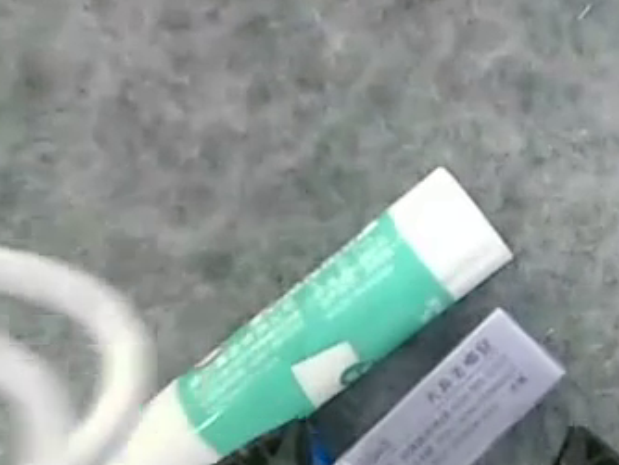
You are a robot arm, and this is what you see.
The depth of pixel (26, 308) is one hundred seventy-eight millimetres.
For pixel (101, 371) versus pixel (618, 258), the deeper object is pixel (101, 371).
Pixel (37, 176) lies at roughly one hundred eighty-one millimetres from the camera.
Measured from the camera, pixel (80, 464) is one hundred seventy millimetres away.
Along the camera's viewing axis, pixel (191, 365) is one hundred sixty-five millimetres out.
